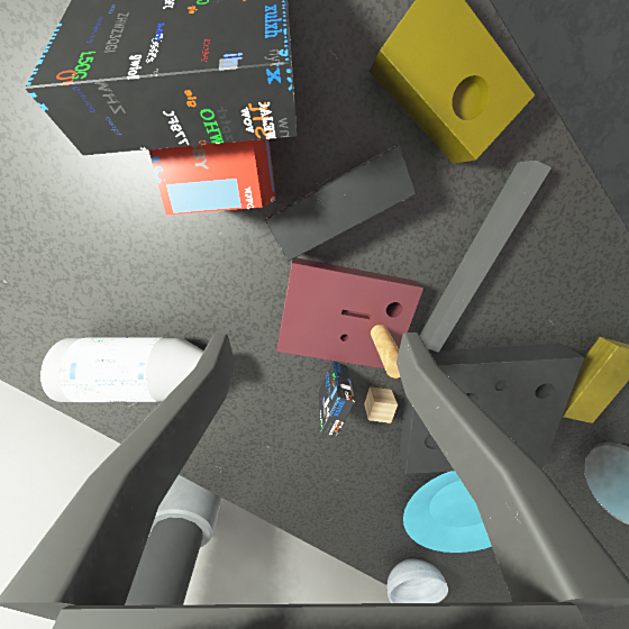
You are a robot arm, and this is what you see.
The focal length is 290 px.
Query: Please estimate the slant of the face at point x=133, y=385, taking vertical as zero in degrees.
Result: 85 degrees
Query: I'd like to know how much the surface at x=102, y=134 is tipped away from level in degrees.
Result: 43 degrees
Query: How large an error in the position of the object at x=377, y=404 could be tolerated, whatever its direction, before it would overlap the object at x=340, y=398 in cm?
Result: 3.5 cm
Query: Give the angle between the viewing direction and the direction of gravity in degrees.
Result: 24 degrees
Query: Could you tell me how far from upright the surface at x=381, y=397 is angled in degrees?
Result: 1 degree
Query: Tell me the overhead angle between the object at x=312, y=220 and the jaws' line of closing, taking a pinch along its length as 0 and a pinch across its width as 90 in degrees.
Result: 27 degrees
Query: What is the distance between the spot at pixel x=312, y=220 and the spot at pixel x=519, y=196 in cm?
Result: 16.6 cm
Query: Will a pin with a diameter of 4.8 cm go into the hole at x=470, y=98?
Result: no
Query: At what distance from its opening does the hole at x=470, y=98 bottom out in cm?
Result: 1.0 cm
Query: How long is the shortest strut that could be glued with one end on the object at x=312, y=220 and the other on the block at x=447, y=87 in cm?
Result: 2.9 cm
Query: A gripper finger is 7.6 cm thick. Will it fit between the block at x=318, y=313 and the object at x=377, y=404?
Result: no
